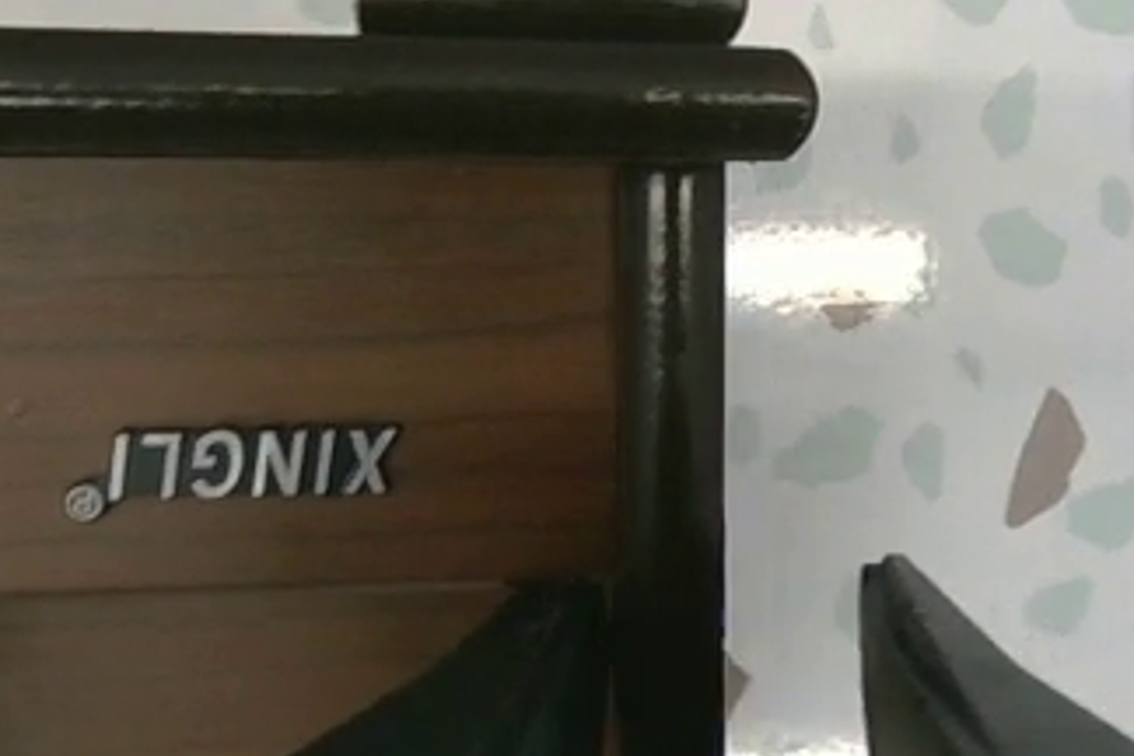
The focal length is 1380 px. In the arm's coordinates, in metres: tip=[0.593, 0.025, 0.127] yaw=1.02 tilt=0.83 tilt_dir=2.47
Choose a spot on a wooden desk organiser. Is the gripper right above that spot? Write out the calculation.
Wooden desk organiser: pixel (89, 400)
Where the gripper would land: (728, 571)
Gap right in the picture ≈ -0.057 m
Gap up in the picture ≈ 0.020 m
Picture right, in the arm's axes = (cos(yaw), sin(yaw)) = (cos(1.02), sin(1.02)) = (0.523, 0.852)
Picture up, in the arm's axes = (-sin(yaw), cos(yaw)) = (-0.852, 0.523)
Move = gap right × picture right + gap up × picture up = -0.057 × (0.523, 0.852) + 0.020 × (-0.852, 0.523) = (-0.047, -0.038) m
Goal = tip + move = (0.593, 0.025) + (-0.047, -0.038) = (0.546, -0.013) m
Length of the move = √((-0.047)² + (-0.038)²) = 0.060 m
Lined up (within 0.02 m)? 0.060 ≥ 0.02, so no
